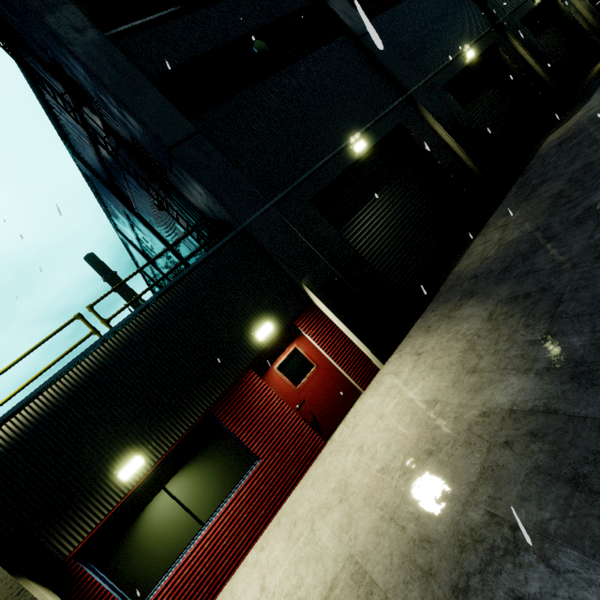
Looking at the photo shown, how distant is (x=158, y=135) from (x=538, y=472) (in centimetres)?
907

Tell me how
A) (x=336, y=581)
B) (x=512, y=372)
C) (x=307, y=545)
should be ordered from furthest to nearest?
(x=307, y=545) > (x=512, y=372) > (x=336, y=581)

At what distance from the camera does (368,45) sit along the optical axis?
10.3 metres

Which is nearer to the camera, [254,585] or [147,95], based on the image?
[254,585]

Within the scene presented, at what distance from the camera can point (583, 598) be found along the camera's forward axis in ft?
7.00

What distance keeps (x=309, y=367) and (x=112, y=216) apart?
19.3m

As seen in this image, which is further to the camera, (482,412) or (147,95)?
(147,95)

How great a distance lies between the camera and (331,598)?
3.66 metres

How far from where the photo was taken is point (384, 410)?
235 inches

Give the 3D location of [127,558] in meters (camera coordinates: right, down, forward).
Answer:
(-3.11, 4.66, 5.42)

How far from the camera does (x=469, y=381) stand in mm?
4746

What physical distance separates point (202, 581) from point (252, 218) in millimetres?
7454

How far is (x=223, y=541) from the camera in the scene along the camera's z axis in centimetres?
581

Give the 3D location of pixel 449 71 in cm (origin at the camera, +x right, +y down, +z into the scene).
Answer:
(582, -889, 1168)

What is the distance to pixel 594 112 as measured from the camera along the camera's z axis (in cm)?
1006

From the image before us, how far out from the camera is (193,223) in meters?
10.2

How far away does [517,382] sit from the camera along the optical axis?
4023mm

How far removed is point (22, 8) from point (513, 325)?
1263cm

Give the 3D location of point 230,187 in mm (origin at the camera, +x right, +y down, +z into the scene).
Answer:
(-1725, -2767, 7410)

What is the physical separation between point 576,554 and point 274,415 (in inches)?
202

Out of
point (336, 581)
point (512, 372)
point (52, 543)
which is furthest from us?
point (52, 543)

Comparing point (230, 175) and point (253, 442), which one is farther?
point (230, 175)

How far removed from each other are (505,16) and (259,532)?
70.6 feet
